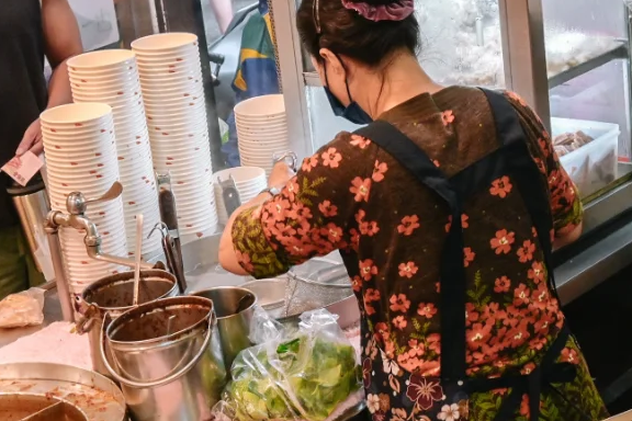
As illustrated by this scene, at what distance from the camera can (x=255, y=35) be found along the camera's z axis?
15.2 feet

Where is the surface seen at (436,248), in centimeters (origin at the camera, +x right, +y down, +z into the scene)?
(19, 6, 204)

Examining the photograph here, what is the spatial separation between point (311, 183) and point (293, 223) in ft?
0.25

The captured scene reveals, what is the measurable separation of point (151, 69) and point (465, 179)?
94 cm

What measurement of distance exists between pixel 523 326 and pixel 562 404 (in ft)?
0.58

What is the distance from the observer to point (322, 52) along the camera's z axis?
82.2 inches

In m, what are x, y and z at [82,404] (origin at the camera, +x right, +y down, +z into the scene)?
(-0.41, 0.34, 2.23)

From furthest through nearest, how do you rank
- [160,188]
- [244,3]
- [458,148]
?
1. [244,3]
2. [160,188]
3. [458,148]

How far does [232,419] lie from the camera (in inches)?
85.5

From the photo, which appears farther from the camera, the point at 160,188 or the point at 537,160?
the point at 160,188

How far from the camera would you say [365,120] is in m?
2.20

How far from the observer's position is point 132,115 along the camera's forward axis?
2584 millimetres

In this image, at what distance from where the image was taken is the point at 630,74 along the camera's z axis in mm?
2967

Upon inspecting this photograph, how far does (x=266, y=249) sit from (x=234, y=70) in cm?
313

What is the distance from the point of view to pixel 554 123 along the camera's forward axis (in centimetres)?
295

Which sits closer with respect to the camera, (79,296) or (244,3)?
(79,296)

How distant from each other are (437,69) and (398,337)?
0.91m

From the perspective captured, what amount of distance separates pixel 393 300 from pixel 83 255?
0.74 metres

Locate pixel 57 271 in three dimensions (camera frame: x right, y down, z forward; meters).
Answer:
(-0.52, 0.12, 2.54)

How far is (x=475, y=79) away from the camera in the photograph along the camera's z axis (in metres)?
2.80

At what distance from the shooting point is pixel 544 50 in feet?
8.62

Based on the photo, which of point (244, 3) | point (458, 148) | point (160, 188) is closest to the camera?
point (458, 148)

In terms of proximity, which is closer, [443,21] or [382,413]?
[382,413]
